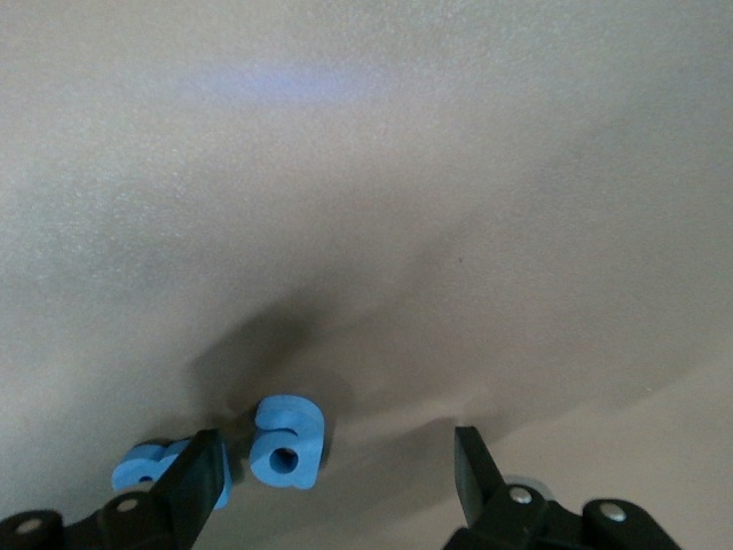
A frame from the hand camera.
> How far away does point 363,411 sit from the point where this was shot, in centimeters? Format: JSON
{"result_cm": 15}
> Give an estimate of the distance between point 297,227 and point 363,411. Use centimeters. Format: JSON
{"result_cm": 7}
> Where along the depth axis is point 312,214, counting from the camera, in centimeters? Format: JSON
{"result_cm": 13}
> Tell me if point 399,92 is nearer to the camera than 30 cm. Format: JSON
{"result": true}
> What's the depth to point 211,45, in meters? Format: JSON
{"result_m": 0.11}
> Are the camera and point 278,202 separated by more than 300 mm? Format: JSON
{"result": false}
